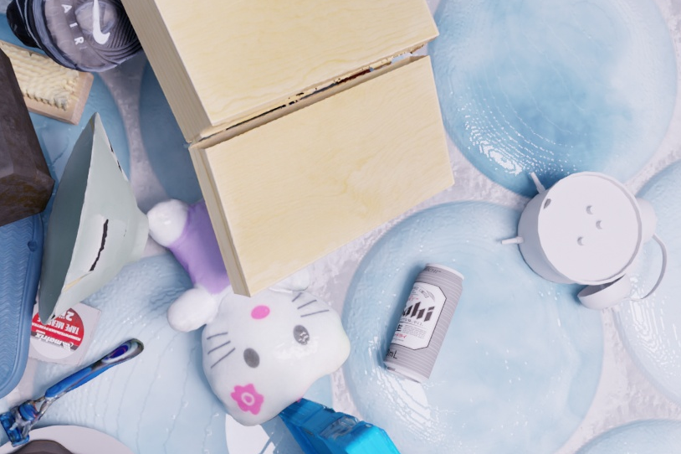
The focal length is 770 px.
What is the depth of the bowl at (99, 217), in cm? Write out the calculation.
Opposite edges: (95, 112), (61, 315)
Real size ~ 16.7 cm
Size in the image = sqrt((95 - 61)**2 + (315 - 112)**2) = 206 px
Distance = focal length * real size / size in the image = 770 * 16.7 / 206 = 62.4 cm
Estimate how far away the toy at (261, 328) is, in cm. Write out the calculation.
Opposite edges: (157, 203), (302, 397)
Real size ~ 21.2 cm
Size in the image = sqrt((302 - 157)**2 + (397 - 203)**2) = 242 px
Distance = focal length * real size / size in the image = 770 * 21.2 / 242 = 67.5 cm
